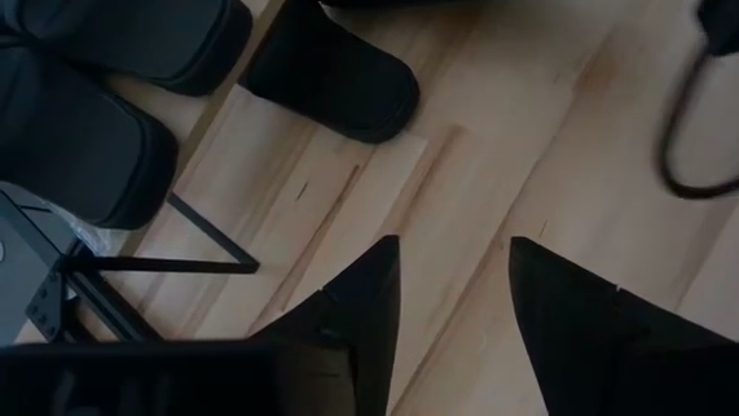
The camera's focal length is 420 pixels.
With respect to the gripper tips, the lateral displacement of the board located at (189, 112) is 15.6 cm to the left.
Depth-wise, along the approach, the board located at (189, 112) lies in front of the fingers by 16.9 cm.
